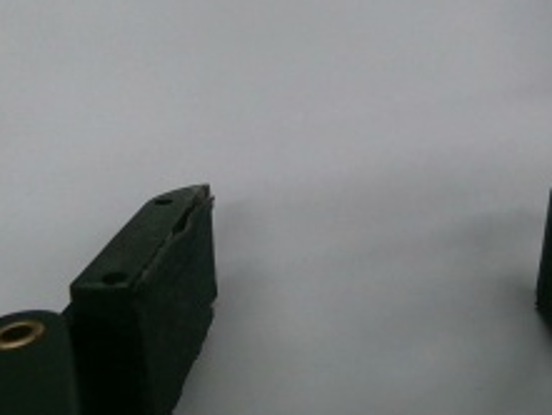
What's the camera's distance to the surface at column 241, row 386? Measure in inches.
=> 4.1 in
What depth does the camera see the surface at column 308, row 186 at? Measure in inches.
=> 4.8 in
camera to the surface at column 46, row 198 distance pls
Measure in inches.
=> 5.0 in
